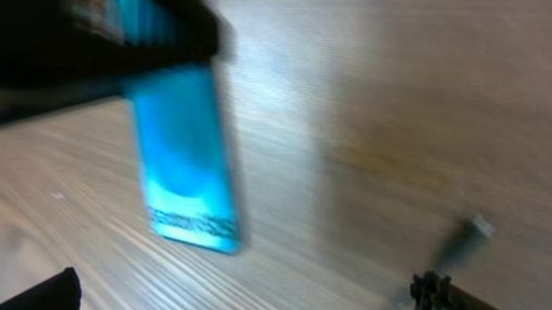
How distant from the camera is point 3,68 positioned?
0.217 ft

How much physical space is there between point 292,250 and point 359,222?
0.057 m

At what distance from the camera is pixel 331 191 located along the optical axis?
257mm

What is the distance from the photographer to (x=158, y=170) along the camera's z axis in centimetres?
15.7

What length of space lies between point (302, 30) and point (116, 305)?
0.330 m

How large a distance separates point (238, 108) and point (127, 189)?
0.159 m

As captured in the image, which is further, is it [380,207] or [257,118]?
[257,118]

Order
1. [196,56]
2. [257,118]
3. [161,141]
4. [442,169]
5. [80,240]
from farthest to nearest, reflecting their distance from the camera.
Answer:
[80,240] → [257,118] → [442,169] → [161,141] → [196,56]

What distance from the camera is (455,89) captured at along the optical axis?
22.6 centimetres

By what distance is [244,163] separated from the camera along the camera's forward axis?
0.965 ft

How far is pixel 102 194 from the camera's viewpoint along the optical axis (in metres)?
0.380

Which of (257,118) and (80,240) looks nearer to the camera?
(257,118)

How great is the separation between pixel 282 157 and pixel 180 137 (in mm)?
138

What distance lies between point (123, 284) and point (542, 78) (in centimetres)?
38.6

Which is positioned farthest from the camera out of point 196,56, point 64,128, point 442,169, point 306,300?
point 64,128

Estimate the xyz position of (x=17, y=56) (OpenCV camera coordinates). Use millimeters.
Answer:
(-53, -20, 68)

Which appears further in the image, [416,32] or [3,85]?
[416,32]

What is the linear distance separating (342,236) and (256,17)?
194 mm

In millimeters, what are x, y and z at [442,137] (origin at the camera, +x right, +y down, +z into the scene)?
(104, -11, 227)

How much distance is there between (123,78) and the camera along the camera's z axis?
0.094 metres

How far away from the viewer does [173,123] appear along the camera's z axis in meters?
0.149

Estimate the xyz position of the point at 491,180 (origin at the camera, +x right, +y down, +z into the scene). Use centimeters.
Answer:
(12.5, 1.5, 21.2)

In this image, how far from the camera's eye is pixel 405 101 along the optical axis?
23.9 cm
